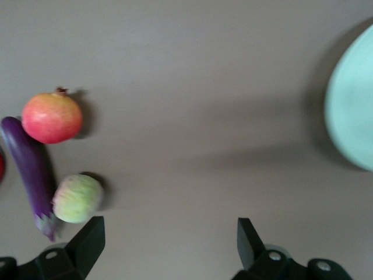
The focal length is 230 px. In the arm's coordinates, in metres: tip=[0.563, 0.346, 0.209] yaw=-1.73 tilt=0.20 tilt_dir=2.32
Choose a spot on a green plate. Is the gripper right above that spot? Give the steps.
Green plate: pixel (352, 111)
Spot straight below the gripper: (195, 143)
Gap right in the picture ≈ 0.225 m
Gap up in the picture ≈ 0.052 m
Picture right, in the arm's axes = (cos(yaw), sin(yaw)) = (cos(-1.73), sin(-1.73)) = (-0.159, -0.987)
Picture up, in the arm's axes = (-sin(yaw), cos(yaw)) = (0.987, -0.159)
Move = gap right × picture right + gap up × picture up = 0.225 × (-0.159, -0.987) + 0.052 × (0.987, -0.159) = (0.016, -0.230) m
Goal = tip + move = (0.563, 0.346) + (0.016, -0.230) = (0.579, 0.116) m
Length of the move = √(0.016² + (-0.230)²) = 0.231 m
Lined up (within 0.02 m)? 0.231 ≥ 0.02, so no
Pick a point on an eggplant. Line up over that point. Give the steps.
Eggplant: pixel (32, 175)
Spot straight below the gripper: (195, 143)
Gap right in the picture ≈ -0.272 m
Gap up in the picture ≈ -0.052 m
Picture right, in the arm's axes = (cos(yaw), sin(yaw)) = (cos(-1.73), sin(-1.73)) = (-0.159, -0.987)
Picture up, in the arm's axes = (-sin(yaw), cos(yaw)) = (0.987, -0.159)
Move = gap right × picture right + gap up × picture up = -0.272 × (-0.159, -0.987) + (-0.052) × (0.987, -0.159) = (-0.008, 0.277) m
Goal = tip + move = (0.563, 0.346) + (-0.008, 0.277) = (0.555, 0.623) m
Length of the move = √((-0.008)² + 0.277²) = 0.277 m
Lined up to begin with (within 0.02 m)? 0.277 ≥ 0.02, so no
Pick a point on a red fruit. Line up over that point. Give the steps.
Red fruit: pixel (52, 117)
Spot straight below the gripper: (195, 143)
Gap right in the picture ≈ -0.193 m
Gap up in the picture ≈ 0.053 m
Picture right, in the arm's axes = (cos(yaw), sin(yaw)) = (cos(-1.73), sin(-1.73)) = (-0.159, -0.987)
Picture up, in the arm's axes = (-sin(yaw), cos(yaw)) = (0.987, -0.159)
Move = gap right × picture right + gap up × picture up = -0.193 × (-0.159, -0.987) + 0.053 × (0.987, -0.159) = (0.083, 0.182) m
Goal = tip + move = (0.563, 0.346) + (0.083, 0.182) = (0.646, 0.528) m
Length of the move = √(0.083² + 0.182²) = 0.200 m
Lined up to begin with (within 0.02 m)? 0.200 ≥ 0.02, so no
